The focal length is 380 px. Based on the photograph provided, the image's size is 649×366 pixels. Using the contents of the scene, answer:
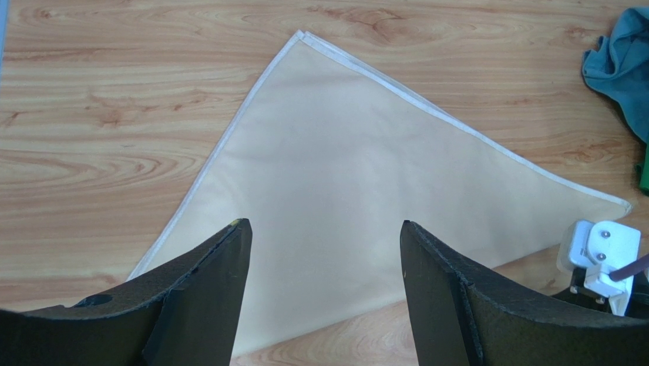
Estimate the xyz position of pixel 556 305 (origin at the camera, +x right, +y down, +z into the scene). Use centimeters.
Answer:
(4.5, 2.4, 7.3)

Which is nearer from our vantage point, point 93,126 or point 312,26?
point 93,126

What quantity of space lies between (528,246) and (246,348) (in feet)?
1.12

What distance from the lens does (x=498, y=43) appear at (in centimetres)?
52.7

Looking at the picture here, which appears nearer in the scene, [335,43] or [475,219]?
[475,219]

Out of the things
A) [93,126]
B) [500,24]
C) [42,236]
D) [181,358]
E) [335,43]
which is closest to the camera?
[181,358]

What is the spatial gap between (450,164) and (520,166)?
0.321 feet

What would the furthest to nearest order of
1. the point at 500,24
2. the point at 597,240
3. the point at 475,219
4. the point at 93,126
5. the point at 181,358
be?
the point at 500,24 > the point at 475,219 > the point at 93,126 > the point at 597,240 > the point at 181,358

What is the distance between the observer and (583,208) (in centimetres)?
48.1

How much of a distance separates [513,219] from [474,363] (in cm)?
43.5

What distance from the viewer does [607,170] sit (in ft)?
1.65

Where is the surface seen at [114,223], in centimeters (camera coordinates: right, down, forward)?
(-21.0, 4.0, 38.2)

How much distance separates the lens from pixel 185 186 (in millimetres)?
403

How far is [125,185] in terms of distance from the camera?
1.289ft

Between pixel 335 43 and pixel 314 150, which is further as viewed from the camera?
pixel 335 43

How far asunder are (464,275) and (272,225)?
33.1 cm

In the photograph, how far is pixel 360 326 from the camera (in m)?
0.40

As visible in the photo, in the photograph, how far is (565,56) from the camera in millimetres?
543

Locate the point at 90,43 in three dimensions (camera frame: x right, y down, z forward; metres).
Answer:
(-0.263, -0.156, 0.425)

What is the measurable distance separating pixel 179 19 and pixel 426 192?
1.174 feet

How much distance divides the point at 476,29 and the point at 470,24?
0.01 meters

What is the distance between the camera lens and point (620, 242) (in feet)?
0.94

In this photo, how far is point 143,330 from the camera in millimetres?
63
